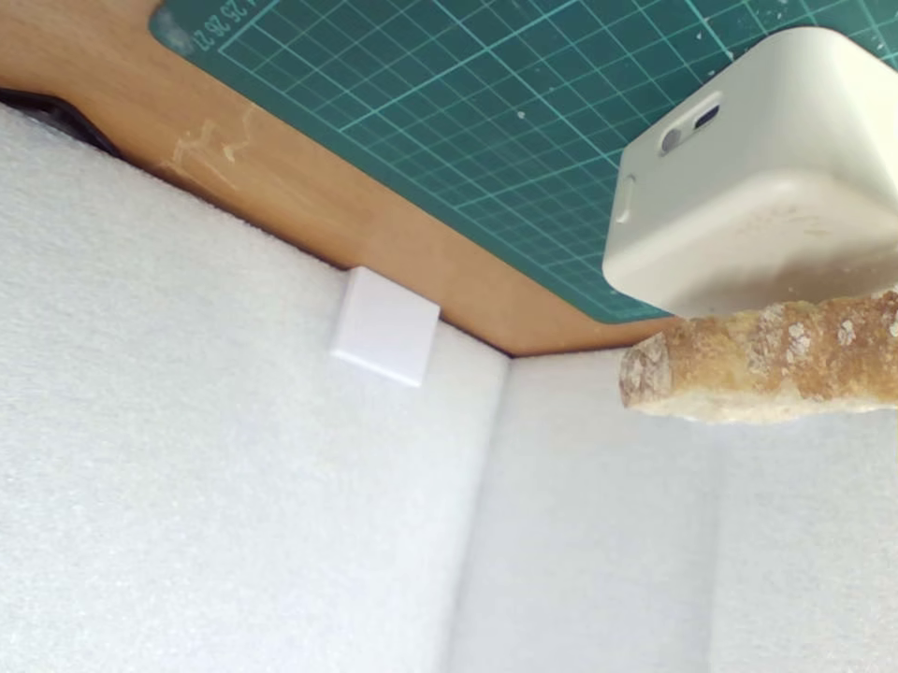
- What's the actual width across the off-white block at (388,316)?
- 7.8 cm.
